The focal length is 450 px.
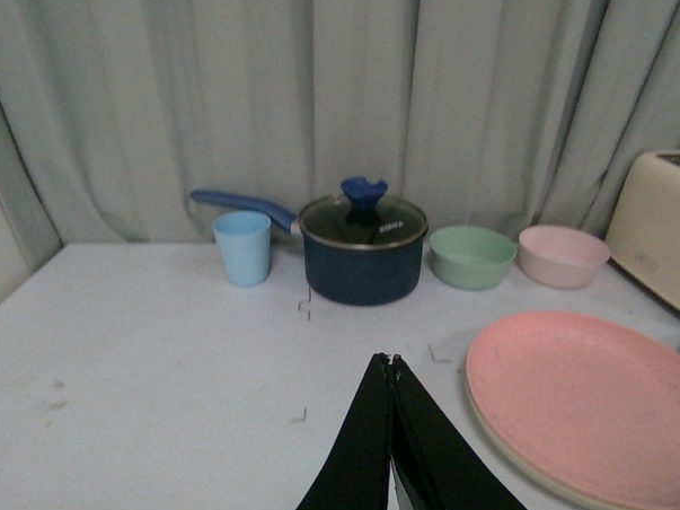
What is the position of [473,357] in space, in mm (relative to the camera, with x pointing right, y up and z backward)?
(131, -101, -442)

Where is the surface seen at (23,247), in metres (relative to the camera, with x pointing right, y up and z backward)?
(-0.446, 0.010, -0.624)

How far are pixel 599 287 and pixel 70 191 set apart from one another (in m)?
0.765

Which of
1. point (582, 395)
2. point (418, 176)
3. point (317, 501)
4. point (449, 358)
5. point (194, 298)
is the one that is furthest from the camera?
point (418, 176)

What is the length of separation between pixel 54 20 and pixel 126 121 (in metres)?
0.131

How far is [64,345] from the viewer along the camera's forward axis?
19.99 inches

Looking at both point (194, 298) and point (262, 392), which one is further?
point (194, 298)

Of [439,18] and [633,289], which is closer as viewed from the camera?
[439,18]

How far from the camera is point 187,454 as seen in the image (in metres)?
0.383

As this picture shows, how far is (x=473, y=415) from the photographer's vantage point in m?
0.417

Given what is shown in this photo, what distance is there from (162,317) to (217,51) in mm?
331

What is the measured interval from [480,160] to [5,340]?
0.644m

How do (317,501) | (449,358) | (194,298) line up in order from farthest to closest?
(194,298) > (449,358) > (317,501)

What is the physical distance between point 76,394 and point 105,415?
49 millimetres

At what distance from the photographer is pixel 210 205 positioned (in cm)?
66.6

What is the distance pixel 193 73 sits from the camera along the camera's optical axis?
0.566 metres

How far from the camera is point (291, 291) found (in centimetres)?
60.3

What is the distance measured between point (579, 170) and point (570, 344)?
28.3 cm

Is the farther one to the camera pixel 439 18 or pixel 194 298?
pixel 194 298

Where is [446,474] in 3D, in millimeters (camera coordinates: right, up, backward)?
(16, -32, -65)

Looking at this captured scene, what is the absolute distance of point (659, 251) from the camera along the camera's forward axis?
1.895 feet

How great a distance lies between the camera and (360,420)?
0.076 meters

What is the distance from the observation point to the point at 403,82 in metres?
0.571
